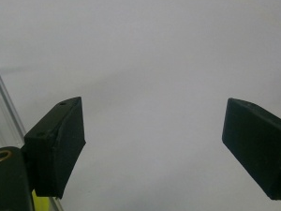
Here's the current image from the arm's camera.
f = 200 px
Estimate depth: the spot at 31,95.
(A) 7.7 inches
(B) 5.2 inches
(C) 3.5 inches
A

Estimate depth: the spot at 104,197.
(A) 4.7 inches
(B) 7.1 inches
B

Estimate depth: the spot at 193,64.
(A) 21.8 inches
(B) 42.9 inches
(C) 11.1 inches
C

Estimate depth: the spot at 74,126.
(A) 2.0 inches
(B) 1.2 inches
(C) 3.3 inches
C

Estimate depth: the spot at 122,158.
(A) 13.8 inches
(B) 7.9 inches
B

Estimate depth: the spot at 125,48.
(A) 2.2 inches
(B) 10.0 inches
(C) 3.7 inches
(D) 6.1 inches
B

